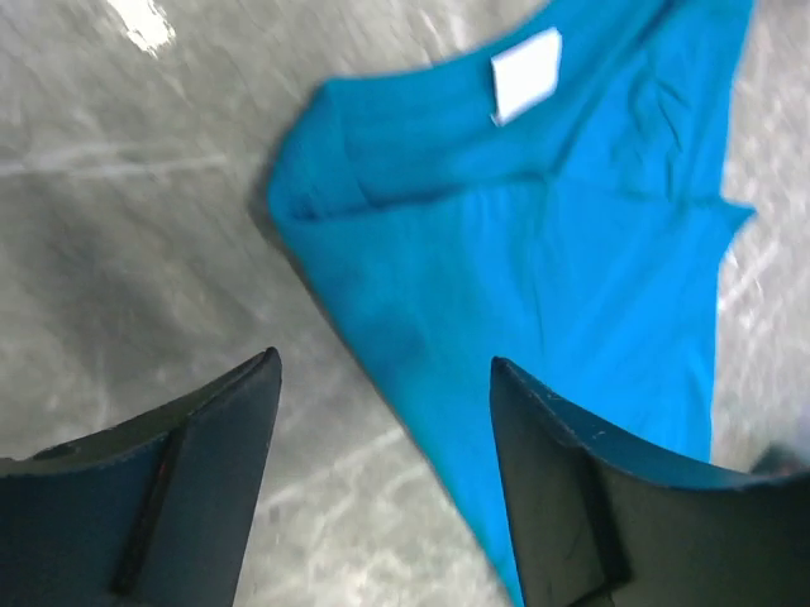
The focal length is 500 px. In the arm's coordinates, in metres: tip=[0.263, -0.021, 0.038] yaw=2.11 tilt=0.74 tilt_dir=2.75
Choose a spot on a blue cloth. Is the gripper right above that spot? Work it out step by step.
Blue cloth: pixel (552, 240)
Spot straight below the gripper: (340, 330)
Offset right in the picture ≈ 0.101 m
Offset up in the picture ≈ 0.013 m
Picture right, in the arm's axes = (cos(yaw), sin(yaw)) = (cos(2.11), sin(2.11)) = (-0.513, 0.858)
Picture up, in the arm's axes = (-sin(yaw), cos(yaw)) = (-0.858, -0.513)
Move = offset right × picture right + offset up × picture up = 0.101 × (-0.513, 0.858) + 0.013 × (-0.858, -0.513) = (-0.063, 0.080) m
New position = tip + move = (0.263, -0.021) + (-0.063, 0.080) = (0.200, 0.059) m
Length of the move = √((-0.063)² + 0.080²) = 0.102 m
Lined up (within 0.02 m)? 0.102 ≥ 0.02, so no
